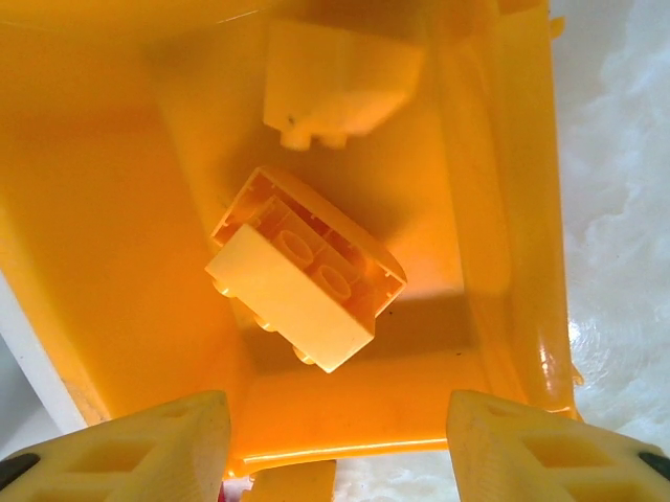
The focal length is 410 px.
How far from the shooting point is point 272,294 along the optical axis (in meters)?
0.114

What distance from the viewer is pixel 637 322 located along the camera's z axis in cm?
16.4

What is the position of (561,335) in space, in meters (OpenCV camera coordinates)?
(0.047, 0.016, 0.084)

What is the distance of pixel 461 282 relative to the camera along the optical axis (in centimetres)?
16.2

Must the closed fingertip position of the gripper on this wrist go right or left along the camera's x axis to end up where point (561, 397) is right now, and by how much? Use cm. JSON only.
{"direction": "right", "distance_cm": 5.0}

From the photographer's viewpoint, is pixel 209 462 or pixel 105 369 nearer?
pixel 209 462

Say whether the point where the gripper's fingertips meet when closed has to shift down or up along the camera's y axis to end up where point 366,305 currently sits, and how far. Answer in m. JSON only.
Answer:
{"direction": "up", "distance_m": 0.020}

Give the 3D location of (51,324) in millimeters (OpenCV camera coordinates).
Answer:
(-68, 17, 98)

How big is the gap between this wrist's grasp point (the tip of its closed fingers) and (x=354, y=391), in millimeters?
78

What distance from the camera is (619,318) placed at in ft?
0.537

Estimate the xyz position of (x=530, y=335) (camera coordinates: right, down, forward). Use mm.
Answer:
(41, 17, 87)

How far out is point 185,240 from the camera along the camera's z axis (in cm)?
15.2

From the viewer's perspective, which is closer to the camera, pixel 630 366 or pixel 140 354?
pixel 140 354

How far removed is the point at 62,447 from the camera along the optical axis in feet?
0.216

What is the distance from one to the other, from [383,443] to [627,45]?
15.4cm

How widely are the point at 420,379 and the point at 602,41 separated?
133 mm

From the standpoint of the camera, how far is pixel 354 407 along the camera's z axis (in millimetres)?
161

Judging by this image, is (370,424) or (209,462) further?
(370,424)

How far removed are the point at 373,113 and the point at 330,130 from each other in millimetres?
16

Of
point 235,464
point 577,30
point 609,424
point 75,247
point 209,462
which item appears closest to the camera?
point 209,462

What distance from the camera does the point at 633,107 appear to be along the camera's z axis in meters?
0.135

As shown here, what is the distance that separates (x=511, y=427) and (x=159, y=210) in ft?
0.401

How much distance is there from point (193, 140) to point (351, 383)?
0.115 m

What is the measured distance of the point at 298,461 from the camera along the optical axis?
0.153 metres

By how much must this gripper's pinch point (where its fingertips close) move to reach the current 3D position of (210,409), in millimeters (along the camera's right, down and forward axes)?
(-25, -5, -12)

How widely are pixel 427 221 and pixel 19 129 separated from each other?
125 mm

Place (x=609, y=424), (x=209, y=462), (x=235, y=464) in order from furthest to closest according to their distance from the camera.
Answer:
(x=609, y=424)
(x=235, y=464)
(x=209, y=462)
